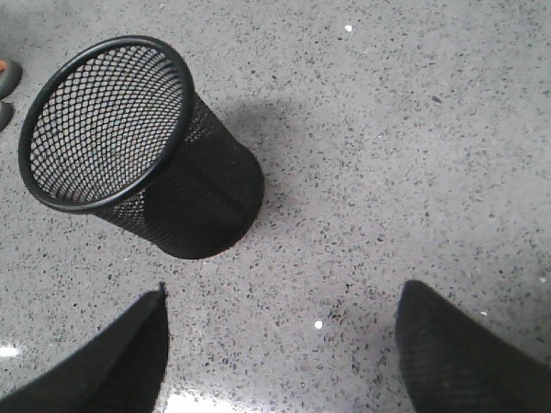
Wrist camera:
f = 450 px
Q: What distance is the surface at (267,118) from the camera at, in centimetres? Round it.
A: approximately 29 centimetres
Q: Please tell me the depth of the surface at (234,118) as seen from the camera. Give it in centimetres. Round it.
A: approximately 30 centimetres
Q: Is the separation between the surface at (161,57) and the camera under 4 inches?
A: no
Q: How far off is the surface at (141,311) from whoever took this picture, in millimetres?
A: approximately 100 millimetres
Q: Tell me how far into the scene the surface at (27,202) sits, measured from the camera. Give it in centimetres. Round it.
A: approximately 34 centimetres
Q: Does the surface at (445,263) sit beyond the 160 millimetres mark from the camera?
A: yes
